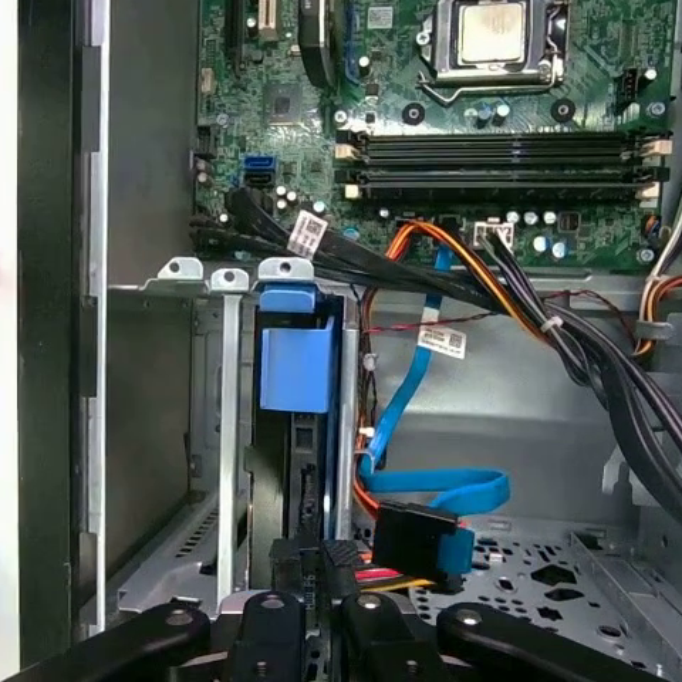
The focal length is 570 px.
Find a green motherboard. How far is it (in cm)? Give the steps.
Location: (260, 105)
Opposite edges: (199, 123), (666, 136)
Span in pixels = √((666 − 199)² + (136 − 123)²) = 467 px
Physical span ≈ 24.2 cm
Depth = focal length × physical span / span in pixels = 570 × 24.2 / 467 = 29.5 cm
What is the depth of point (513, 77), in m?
0.290
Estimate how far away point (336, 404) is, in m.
0.189
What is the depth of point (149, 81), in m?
0.252
